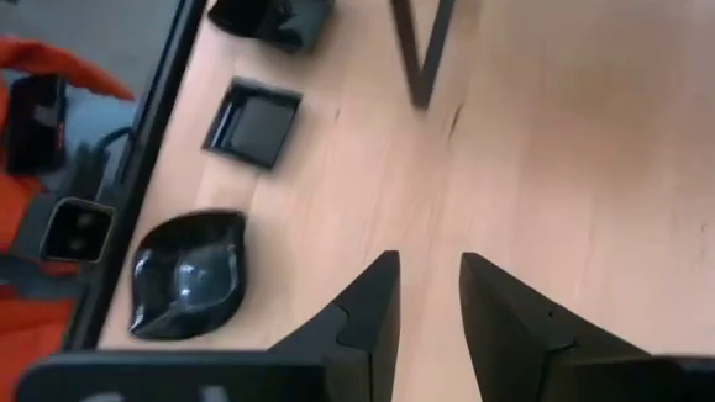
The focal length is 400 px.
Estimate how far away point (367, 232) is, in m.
0.28
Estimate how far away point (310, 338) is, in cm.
6.2
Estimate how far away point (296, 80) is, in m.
0.31
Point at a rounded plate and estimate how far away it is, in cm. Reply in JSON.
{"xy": [187, 273], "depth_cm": 28.7}
